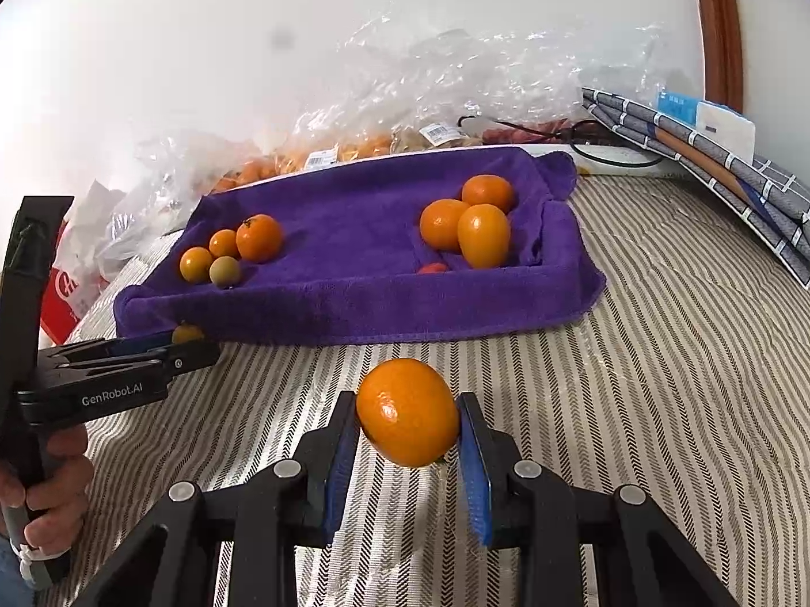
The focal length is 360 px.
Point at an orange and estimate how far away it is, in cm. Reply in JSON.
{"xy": [405, 404], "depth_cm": 10.0}
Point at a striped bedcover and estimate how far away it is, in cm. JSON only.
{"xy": [708, 384], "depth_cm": 12.9}
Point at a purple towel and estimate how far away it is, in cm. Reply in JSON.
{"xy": [343, 280], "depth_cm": 18.3}
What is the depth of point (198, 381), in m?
0.20
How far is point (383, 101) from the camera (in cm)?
42.1
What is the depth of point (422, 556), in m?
0.11
